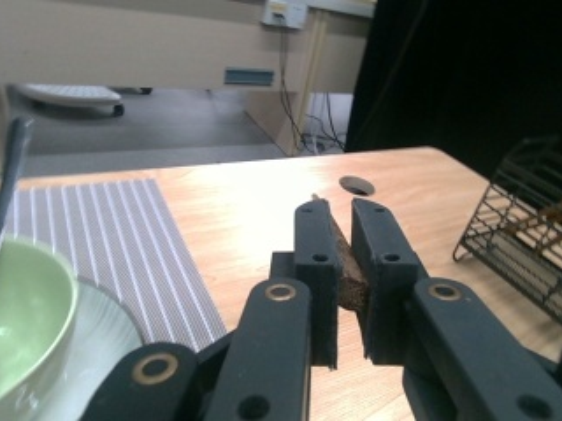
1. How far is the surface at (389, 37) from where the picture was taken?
about 1398 millimetres
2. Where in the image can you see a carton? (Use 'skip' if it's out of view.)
skip
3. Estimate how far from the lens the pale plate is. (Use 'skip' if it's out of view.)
about 242 millimetres
